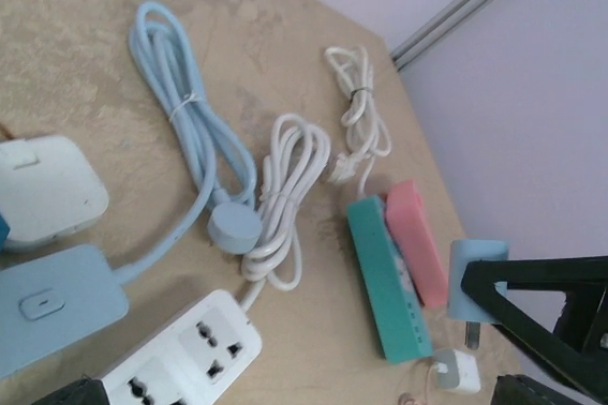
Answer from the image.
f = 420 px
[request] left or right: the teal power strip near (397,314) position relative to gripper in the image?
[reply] Right
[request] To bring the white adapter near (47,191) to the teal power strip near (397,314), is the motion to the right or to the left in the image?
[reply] Right
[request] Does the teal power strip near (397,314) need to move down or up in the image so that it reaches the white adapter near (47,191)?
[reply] Up
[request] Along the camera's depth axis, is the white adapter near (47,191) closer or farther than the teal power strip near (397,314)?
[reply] Closer
